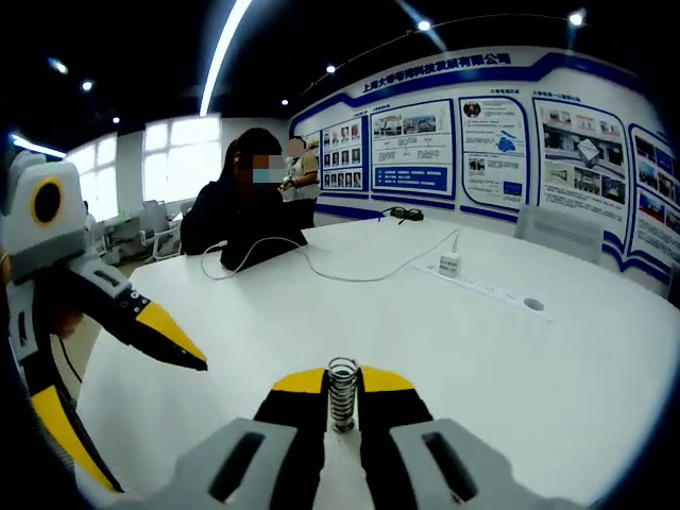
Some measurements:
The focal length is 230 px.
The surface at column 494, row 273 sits 15.0 inches from the camera.
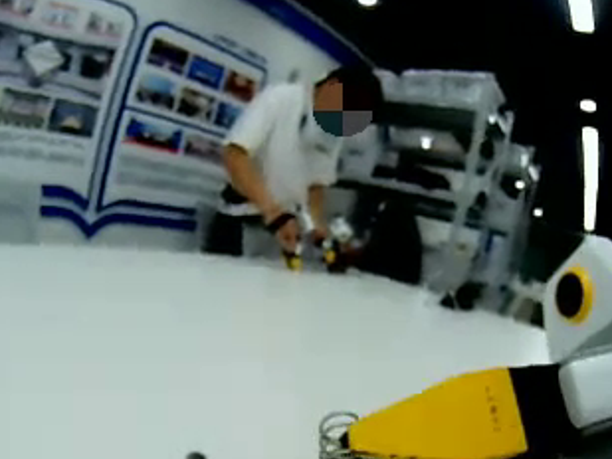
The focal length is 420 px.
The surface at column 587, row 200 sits 187.6 inches from the camera.
